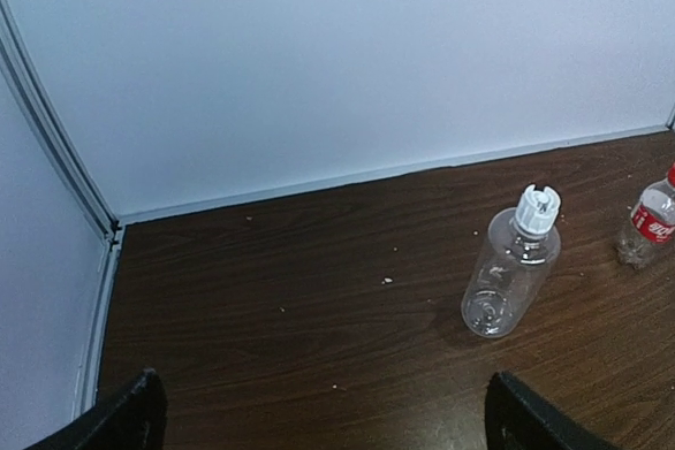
Please indicate whether the robot's gripper is to the left or right of the white cap at (537,210) in the image.
1: right
2: left
=> 2
which side of the image does the bottle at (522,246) need to move toward to line up with the gripper?
1: right
2: left
=> 2
